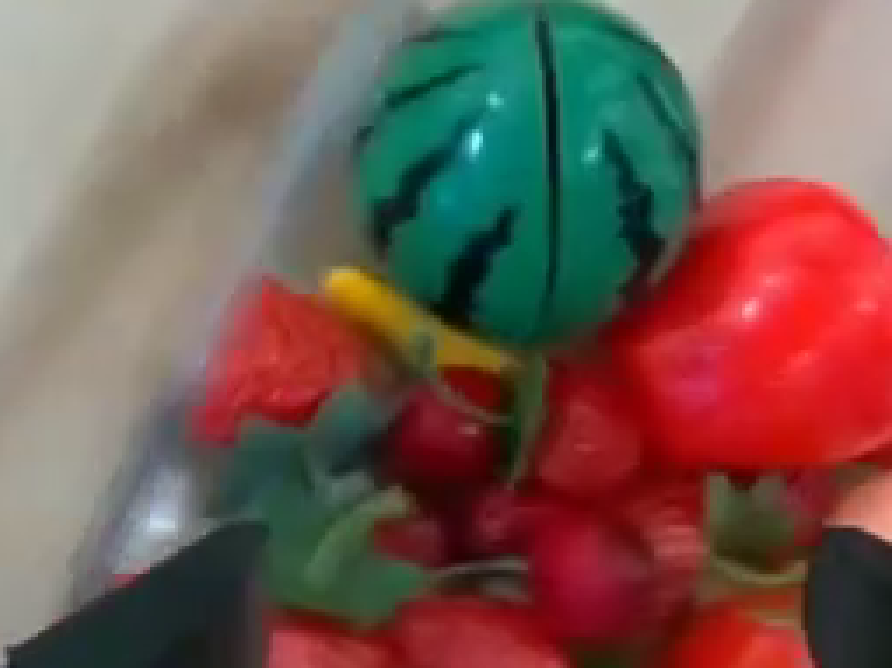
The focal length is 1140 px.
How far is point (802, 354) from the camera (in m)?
0.188
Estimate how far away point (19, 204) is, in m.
0.199
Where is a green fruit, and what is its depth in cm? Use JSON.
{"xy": [526, 176], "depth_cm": 16.9}
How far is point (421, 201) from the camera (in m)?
0.172
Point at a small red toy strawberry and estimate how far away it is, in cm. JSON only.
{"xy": [295, 351], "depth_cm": 18.0}
